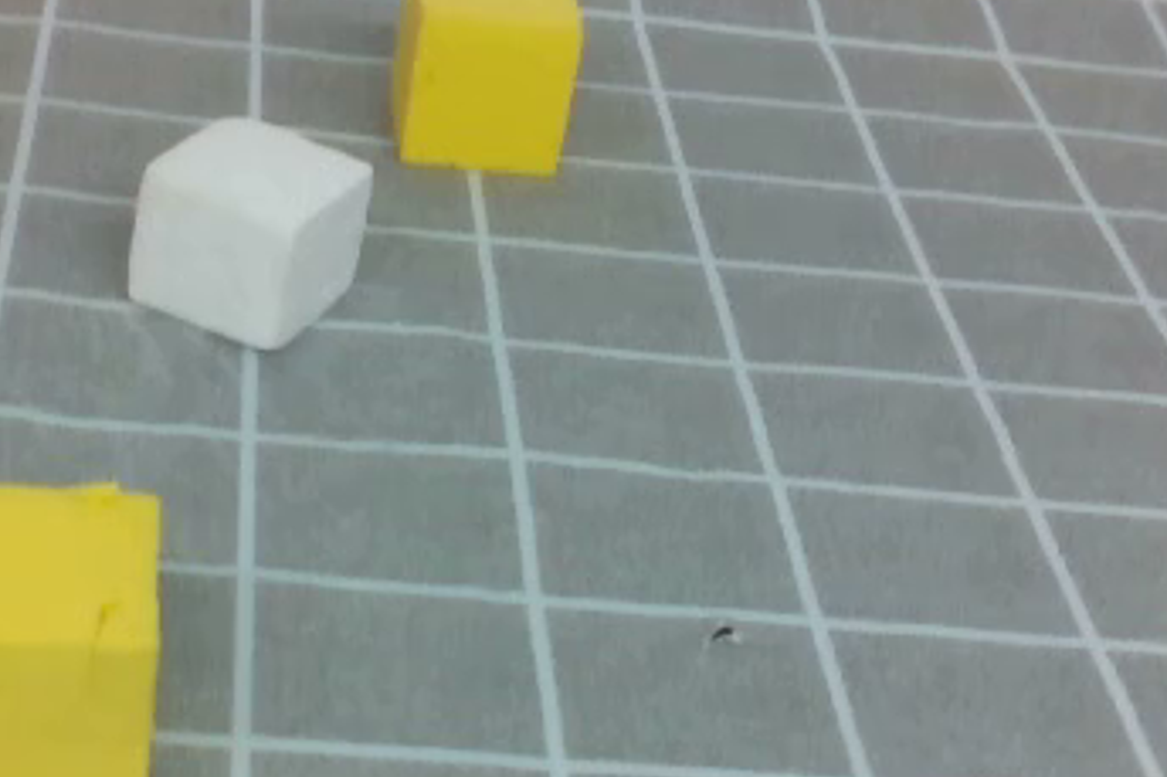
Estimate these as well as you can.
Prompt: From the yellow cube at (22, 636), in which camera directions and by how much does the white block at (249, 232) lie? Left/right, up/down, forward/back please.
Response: Right by 2.3 cm / up by 7.3 cm / forward by 10.7 cm

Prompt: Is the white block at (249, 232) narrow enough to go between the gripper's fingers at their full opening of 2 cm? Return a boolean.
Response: False

